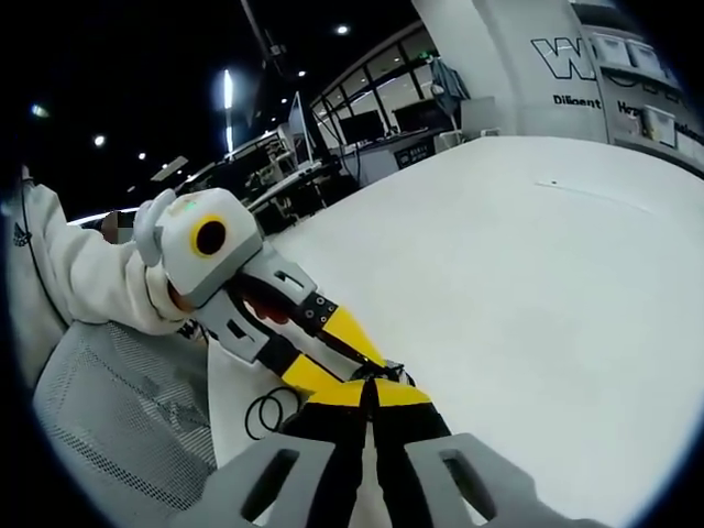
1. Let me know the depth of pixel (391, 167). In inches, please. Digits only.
80.1
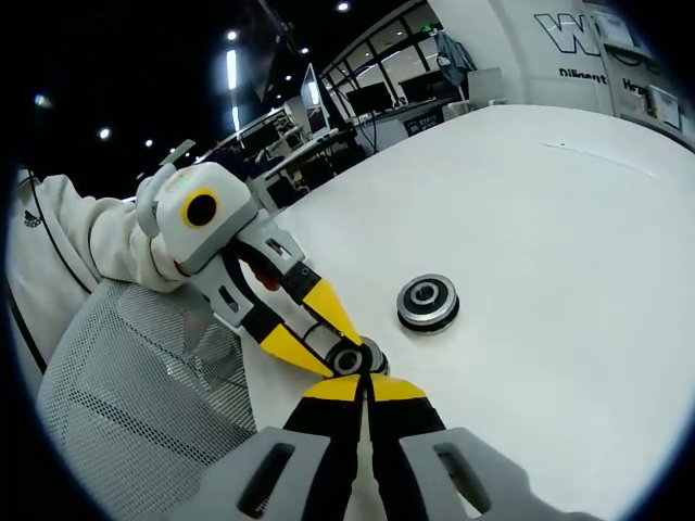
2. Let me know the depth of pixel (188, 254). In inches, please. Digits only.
5.1
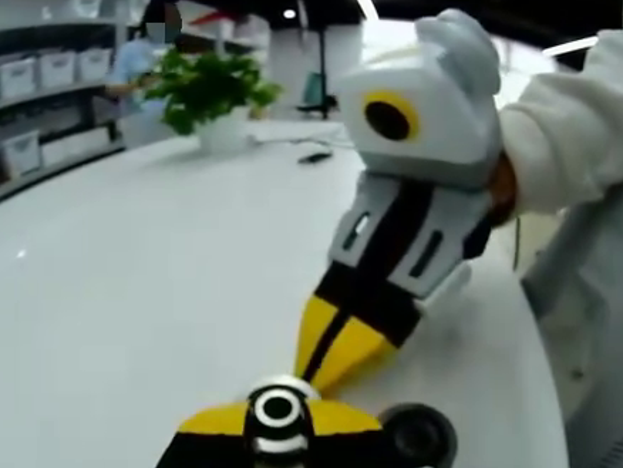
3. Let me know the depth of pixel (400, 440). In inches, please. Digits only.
4.0
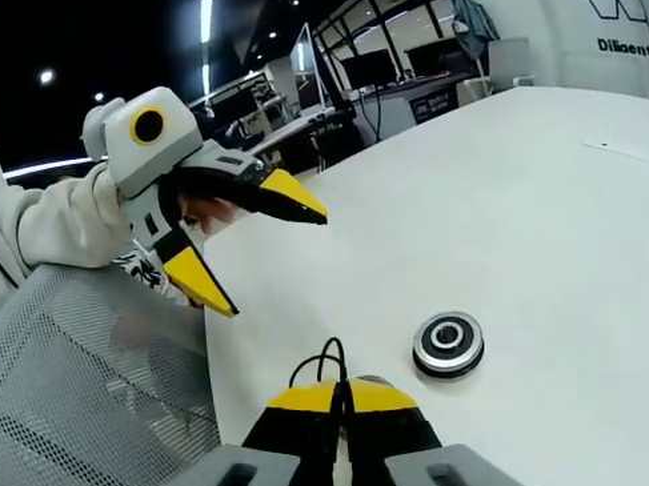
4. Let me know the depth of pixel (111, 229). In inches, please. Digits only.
9.1
